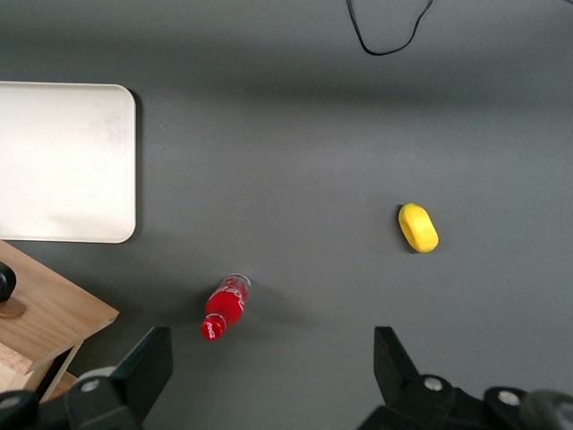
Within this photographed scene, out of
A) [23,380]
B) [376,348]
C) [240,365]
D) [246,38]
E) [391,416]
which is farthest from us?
[240,365]

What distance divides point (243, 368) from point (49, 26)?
0.68 meters

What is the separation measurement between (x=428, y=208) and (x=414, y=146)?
11.1 cm

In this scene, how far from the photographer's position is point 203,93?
0.59m

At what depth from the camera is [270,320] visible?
24.30 inches

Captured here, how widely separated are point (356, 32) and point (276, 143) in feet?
0.76

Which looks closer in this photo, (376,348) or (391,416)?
(391,416)

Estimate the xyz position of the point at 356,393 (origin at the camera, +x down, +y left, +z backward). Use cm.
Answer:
(32.6, -12.1, -62.7)

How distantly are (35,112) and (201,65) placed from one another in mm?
299

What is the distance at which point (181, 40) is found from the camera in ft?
1.91

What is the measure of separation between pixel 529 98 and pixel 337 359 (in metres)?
0.57

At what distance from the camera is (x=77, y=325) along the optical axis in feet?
1.24

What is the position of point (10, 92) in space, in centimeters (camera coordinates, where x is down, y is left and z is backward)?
(-21.1, 48.1, -58.7)

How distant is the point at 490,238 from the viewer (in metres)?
0.61

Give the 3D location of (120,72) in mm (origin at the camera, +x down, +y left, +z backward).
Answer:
(-245, 291, -585)

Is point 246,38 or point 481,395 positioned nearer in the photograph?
point 246,38

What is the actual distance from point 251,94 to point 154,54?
0.18 metres

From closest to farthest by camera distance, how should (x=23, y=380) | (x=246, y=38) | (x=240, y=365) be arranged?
(x=23, y=380) < (x=246, y=38) < (x=240, y=365)

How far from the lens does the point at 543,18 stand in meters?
0.58

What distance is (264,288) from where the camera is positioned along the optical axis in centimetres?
61.3

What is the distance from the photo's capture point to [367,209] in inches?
23.77

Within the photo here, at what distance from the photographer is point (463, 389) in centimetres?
62.7

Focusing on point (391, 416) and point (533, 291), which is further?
point (533, 291)
